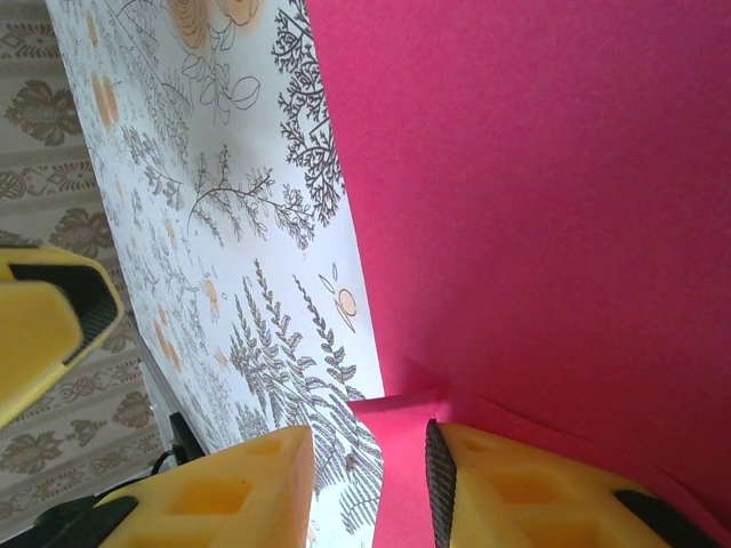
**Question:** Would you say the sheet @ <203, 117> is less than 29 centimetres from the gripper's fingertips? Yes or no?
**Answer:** Yes.

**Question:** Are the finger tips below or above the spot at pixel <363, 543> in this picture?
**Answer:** Above.

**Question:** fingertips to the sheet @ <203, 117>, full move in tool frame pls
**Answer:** 6.0 centimetres left / 5.5 centimetres up / 10.0 centimetres forward.

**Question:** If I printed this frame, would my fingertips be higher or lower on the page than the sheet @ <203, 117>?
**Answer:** Lower.

